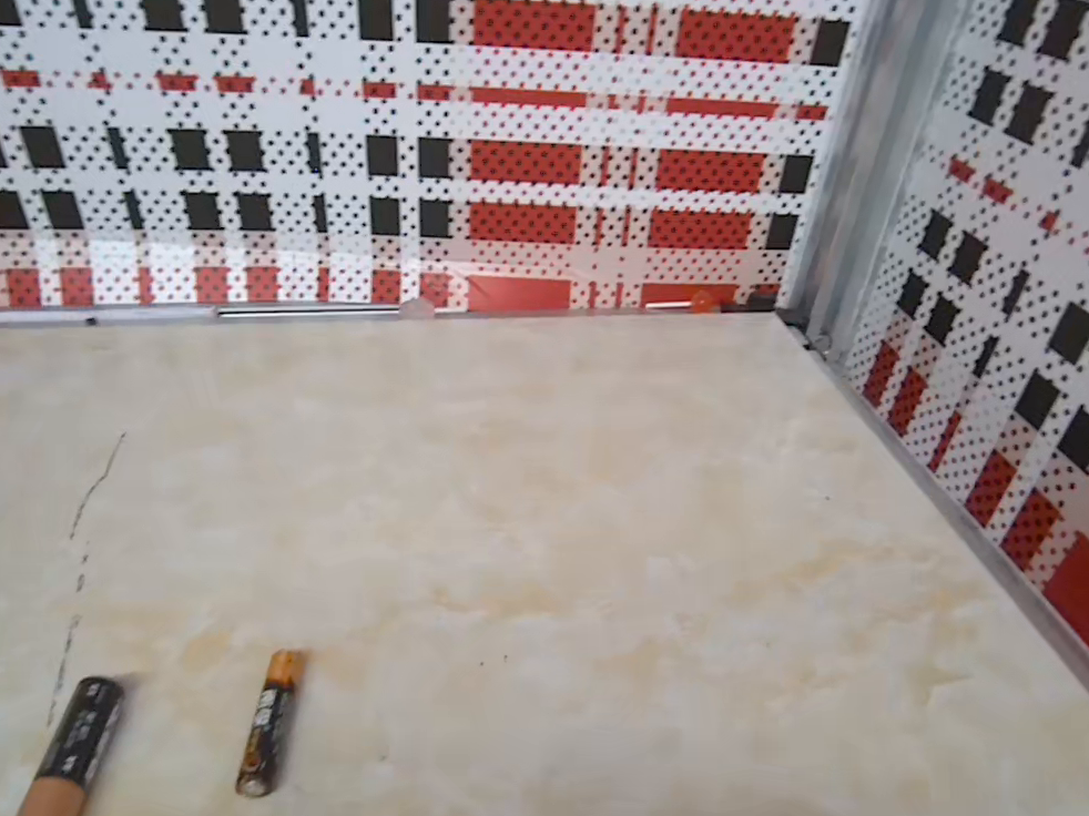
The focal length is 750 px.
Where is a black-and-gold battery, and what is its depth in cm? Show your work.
Position in the image: (278, 693)
Edge pixels: (252, 796), (292, 651)
Size in pixels = √((292 - 252)² + (796 - 651)²) = 150 px
Actual size ≈ 4.5 cm
Depth = focal length × actual size / size in pixels = 750 × 4.5 / 150 = 22.5 cm
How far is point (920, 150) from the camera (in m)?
0.43
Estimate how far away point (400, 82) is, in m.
0.43
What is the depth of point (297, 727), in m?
0.24
